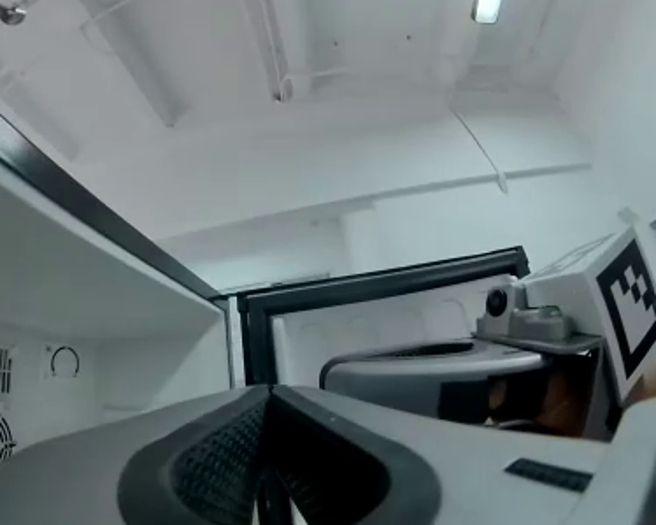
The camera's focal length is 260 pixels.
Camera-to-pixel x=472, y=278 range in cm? 37.4 centimeters
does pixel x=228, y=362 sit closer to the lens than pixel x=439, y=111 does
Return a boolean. true
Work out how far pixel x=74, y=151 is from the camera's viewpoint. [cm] 237.6 centimeters
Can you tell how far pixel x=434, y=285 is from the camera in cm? 35.5 centimeters
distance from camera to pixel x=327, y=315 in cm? 33.7 centimeters
